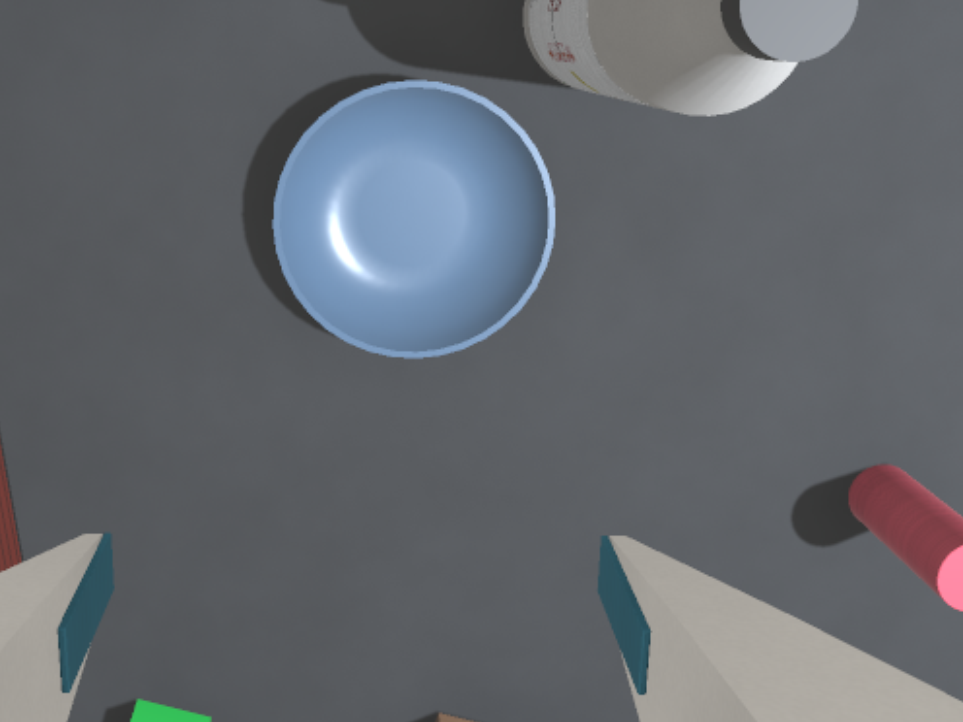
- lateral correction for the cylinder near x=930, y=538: Right by 9.7 in
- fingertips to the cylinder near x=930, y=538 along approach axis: 10.0 in
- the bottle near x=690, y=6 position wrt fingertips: Right by 3.6 in, up by 3.2 in and forward by 5.7 in
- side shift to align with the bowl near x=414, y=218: Right by 0.9 in
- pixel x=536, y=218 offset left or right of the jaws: Right by 3.1 in
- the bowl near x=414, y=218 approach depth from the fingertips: 12.3 in
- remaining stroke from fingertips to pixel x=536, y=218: 11.7 in
